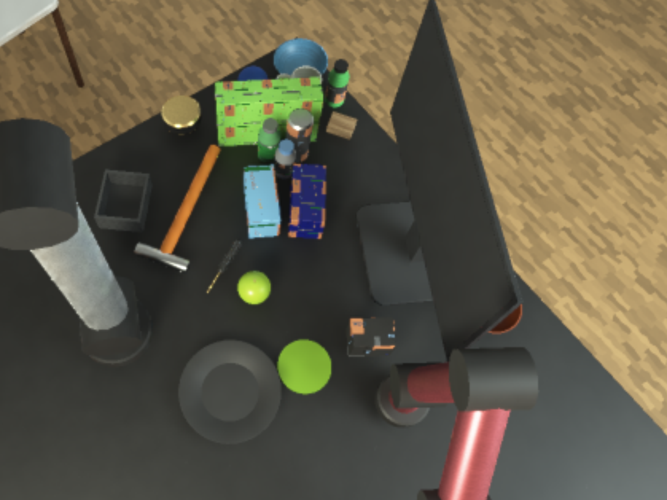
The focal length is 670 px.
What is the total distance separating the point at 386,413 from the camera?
1221mm

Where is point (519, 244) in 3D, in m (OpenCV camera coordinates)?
(0.659, -0.023, 2.481)

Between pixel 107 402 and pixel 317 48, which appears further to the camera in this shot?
pixel 317 48

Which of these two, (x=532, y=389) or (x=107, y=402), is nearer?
(x=532, y=389)

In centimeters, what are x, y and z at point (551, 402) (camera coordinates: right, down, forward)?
(39.9, 28.0, 130.6)

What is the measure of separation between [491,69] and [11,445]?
91.02 inches

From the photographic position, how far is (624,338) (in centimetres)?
238.7

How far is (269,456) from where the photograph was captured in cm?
119.7

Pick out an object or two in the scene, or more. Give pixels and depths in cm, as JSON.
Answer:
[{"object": "monitor", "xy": [440, 206], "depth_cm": 113.4}, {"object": "plate", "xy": [230, 392], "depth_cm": 122.7}, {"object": "bottle", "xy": [268, 140], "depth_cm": 135.8}]

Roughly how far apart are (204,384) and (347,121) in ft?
2.111

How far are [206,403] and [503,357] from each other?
614mm

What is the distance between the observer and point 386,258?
4.486 feet

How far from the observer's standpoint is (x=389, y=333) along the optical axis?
48.87 inches

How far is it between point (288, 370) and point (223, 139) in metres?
0.510

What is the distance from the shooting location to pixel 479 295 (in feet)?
3.299

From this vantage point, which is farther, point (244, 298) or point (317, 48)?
point (317, 48)

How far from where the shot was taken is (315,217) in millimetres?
1306

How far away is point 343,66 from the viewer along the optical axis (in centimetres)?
140.8
